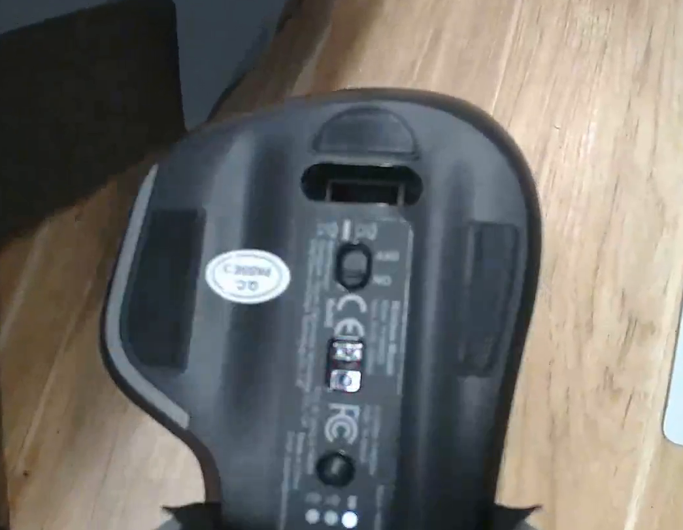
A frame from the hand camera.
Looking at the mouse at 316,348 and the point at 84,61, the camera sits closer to the mouse at 316,348.
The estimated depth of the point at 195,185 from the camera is 4.8 inches.
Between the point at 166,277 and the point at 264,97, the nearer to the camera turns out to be the point at 166,277.
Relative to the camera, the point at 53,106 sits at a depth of 6.3 inches.
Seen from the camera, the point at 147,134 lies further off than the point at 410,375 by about 4.4 inches.
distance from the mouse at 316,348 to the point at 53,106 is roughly 4.0 inches
